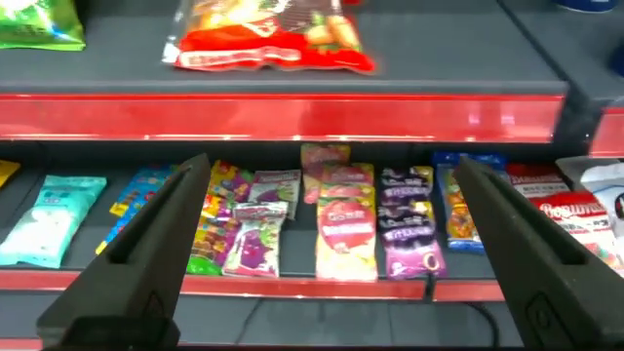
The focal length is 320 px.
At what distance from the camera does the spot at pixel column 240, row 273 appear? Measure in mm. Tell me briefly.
About 581 millimeters.
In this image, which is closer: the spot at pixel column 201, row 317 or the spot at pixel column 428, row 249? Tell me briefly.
The spot at pixel column 428, row 249 is nearer the lens.
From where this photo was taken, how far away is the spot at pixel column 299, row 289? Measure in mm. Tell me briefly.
595 millimeters or so.
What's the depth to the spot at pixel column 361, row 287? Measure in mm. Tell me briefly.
That's 588 millimeters.
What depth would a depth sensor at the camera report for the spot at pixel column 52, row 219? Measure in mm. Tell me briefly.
The depth is 594 millimeters.
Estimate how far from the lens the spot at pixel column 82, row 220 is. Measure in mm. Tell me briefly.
Roughly 625 millimeters from the viewpoint.
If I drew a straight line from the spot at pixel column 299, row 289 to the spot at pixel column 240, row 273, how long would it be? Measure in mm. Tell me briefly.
roughly 112 millimeters
